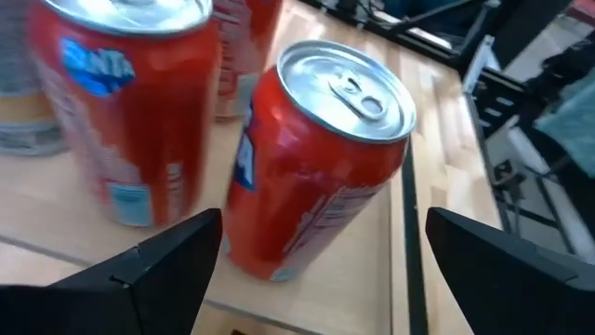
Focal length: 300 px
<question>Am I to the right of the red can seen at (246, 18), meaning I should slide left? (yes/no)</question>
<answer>yes</answer>
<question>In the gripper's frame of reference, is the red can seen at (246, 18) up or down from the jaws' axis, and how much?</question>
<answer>You need 80 millimetres up.</answer>
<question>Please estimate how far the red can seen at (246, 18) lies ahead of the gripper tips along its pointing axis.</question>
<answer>102 millimetres ahead.</answer>
